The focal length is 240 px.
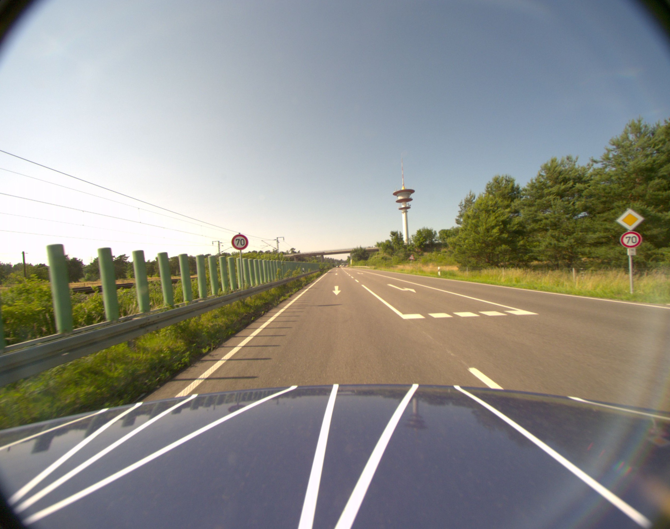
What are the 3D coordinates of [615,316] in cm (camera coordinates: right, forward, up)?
(773, 652, -137)

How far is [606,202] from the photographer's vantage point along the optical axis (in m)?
19.0

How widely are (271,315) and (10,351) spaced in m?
5.40

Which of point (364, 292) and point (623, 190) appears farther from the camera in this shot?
point (623, 190)

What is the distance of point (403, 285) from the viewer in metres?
17.0

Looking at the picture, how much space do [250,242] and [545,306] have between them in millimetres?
10793

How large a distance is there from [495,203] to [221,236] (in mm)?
27055

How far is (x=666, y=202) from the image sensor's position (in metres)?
16.9

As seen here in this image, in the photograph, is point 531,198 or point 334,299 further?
point 531,198

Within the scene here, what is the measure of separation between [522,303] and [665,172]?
61.9 feet

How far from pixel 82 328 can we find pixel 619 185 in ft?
105

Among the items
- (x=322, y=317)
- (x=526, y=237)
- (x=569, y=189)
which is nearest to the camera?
(x=322, y=317)

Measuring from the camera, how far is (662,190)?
16.9 m

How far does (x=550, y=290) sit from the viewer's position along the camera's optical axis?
38.5ft

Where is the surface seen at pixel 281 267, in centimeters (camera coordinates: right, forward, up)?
(-368, 1572, -4)

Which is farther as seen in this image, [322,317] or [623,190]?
[623,190]

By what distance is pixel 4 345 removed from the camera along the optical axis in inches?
186

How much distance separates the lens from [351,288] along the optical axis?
1635 centimetres

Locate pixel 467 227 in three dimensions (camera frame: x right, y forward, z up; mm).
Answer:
(14745, 26350, 4420)

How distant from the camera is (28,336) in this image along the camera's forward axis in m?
5.37

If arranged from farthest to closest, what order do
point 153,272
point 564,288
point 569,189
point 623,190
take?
1. point 569,189
2. point 623,190
3. point 564,288
4. point 153,272

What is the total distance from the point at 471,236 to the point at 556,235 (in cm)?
801

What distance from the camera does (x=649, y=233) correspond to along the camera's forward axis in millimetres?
15758
